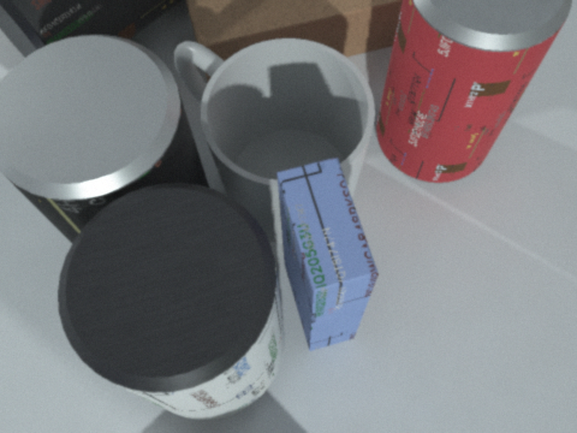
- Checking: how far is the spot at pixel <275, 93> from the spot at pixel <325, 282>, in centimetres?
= 14
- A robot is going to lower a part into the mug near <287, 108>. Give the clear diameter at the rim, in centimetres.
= 7
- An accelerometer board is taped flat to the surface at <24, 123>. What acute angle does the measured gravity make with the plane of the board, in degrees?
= 90
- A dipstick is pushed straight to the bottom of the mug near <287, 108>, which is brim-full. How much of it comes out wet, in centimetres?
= 7
